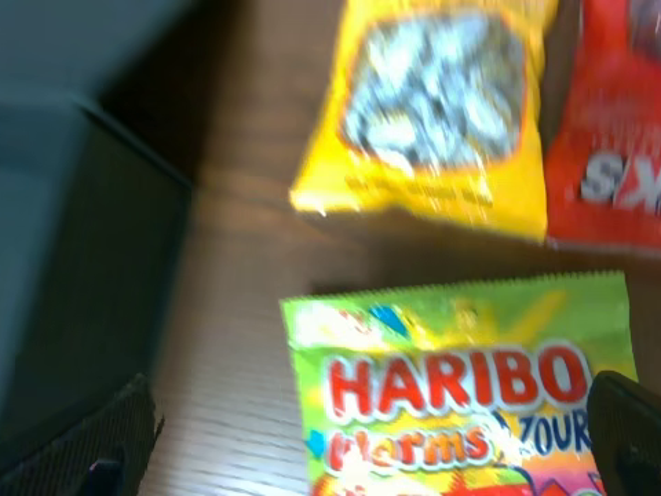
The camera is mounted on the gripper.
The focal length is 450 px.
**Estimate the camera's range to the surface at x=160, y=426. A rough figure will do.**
21 cm.

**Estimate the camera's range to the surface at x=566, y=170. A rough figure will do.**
18 cm.

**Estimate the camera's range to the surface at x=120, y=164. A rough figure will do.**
18 cm.

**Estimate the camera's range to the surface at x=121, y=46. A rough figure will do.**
18 cm.

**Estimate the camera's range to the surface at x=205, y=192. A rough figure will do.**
23 cm.

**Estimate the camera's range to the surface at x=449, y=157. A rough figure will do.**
19 cm.

